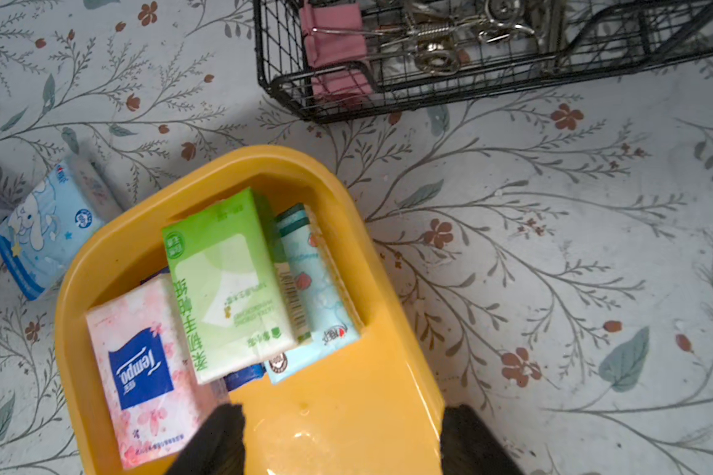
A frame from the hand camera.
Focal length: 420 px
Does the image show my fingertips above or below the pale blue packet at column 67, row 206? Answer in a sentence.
The fingertips appear below the pale blue packet at column 67, row 206 in the image.
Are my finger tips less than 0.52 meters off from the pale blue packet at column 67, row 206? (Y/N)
Y
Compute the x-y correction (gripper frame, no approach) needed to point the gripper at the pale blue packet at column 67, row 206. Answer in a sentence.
You'd move 0.179 meters left and 0.039 meters down.
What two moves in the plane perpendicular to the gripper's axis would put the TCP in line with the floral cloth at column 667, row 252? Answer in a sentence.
Shift 0.164 meters right and 0.034 meters down.
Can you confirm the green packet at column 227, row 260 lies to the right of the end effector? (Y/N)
N
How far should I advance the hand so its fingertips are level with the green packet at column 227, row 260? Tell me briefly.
Estimated 0.101 meters.
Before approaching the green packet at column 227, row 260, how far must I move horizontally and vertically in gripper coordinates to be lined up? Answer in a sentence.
Shift 0.058 meters left and 0.029 meters down.
